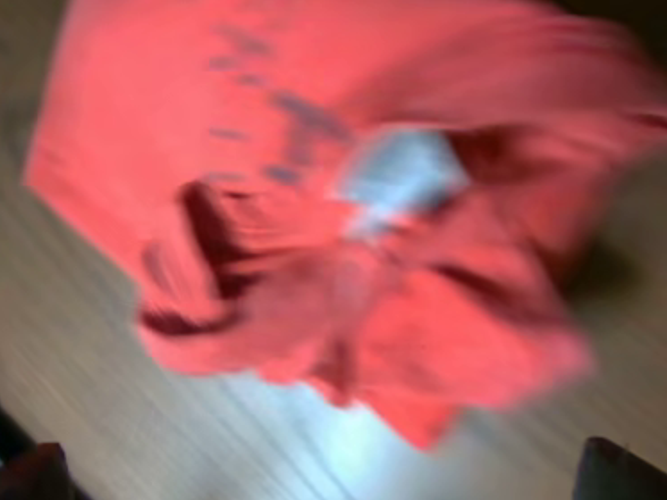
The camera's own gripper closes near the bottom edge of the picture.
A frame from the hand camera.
In 3D, how far are the fingertips from the red garment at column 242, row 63, in meters?
0.143 m.

